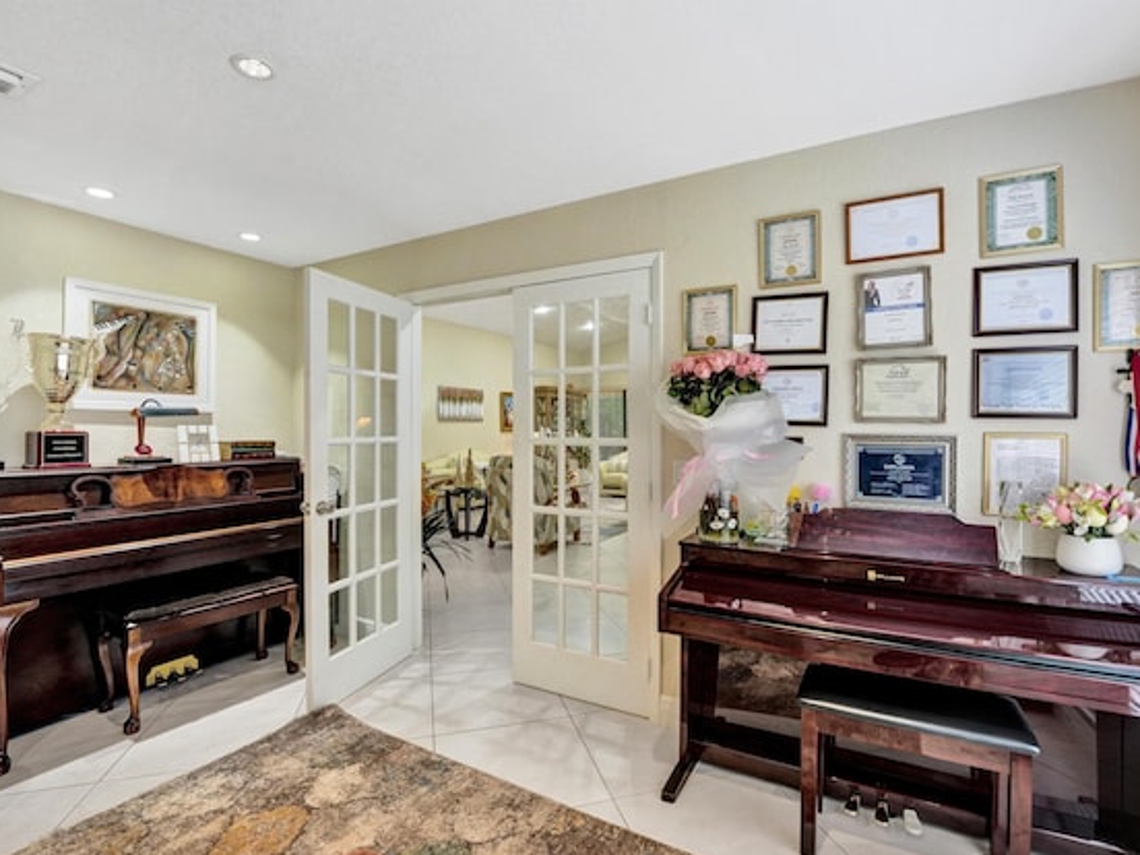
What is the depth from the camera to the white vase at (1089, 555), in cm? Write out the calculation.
Edge pixels: (1054, 553), (1123, 558)
Real size across the view ≈ 20.5 cm
Apparent size = √((1123 - 1054)² + (558 - 553)²) = 69 px
Focal length ≈ 530 px
Distance = focal length · real size / apparent size = 530 · 20.5 / 69 = 157.5 cm
